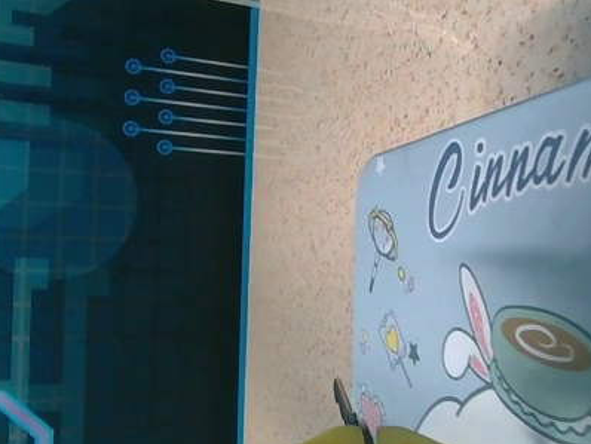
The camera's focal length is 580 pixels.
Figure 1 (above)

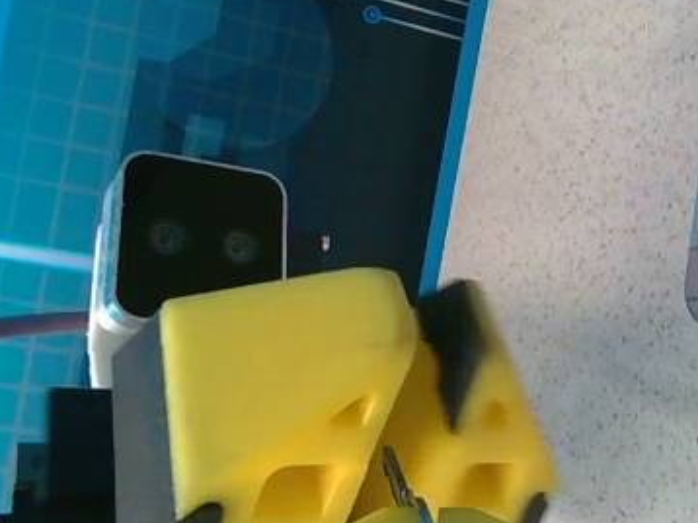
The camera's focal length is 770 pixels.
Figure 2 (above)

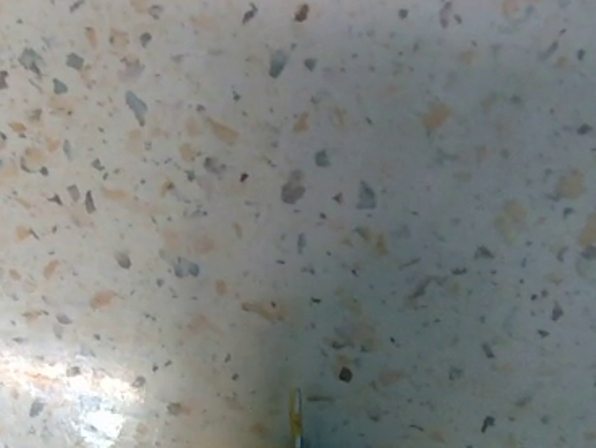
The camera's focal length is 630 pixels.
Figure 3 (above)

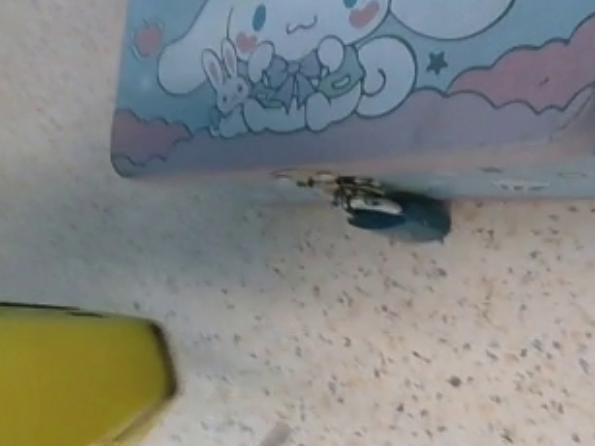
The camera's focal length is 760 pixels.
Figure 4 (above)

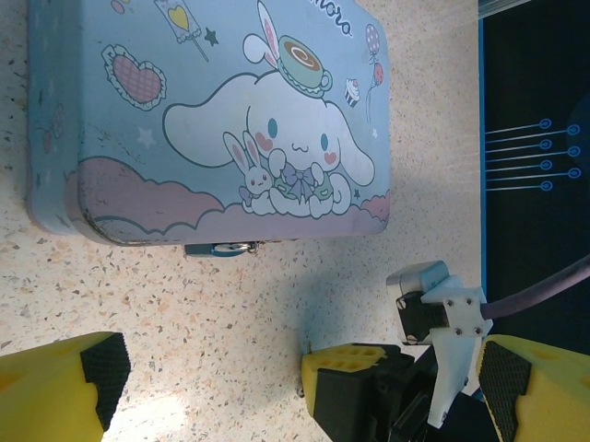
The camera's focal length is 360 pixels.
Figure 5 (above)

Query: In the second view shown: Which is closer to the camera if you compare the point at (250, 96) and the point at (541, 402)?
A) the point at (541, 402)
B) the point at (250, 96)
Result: A
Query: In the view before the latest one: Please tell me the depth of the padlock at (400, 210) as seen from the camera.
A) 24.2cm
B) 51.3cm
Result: A
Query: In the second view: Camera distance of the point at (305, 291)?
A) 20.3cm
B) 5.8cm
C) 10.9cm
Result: C
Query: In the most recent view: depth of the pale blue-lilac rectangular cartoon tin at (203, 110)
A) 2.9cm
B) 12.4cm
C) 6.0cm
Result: B
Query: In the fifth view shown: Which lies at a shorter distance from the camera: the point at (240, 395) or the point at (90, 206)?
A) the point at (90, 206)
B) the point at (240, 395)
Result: A
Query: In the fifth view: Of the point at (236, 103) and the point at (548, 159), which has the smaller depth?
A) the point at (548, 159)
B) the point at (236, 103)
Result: B
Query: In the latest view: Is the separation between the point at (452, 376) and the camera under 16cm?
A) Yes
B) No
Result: B
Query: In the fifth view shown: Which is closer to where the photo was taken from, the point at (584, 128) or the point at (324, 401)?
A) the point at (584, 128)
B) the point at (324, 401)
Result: B
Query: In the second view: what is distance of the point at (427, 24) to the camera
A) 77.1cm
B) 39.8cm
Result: A
